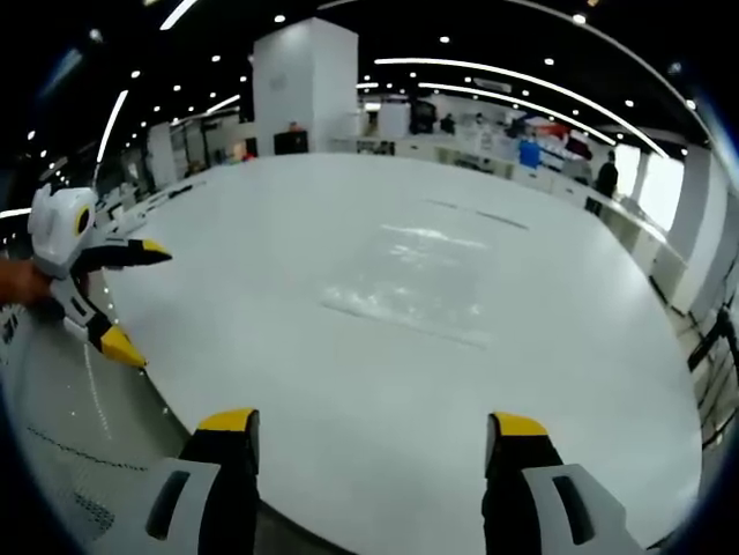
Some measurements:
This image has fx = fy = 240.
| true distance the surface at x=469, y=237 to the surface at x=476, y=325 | 20.5 cm. |
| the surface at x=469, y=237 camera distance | 38.0 cm. |
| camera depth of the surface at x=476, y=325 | 23.1 cm. |
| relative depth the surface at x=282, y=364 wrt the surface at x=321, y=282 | -8.6 cm. |
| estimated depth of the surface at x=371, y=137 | 207.5 cm. |
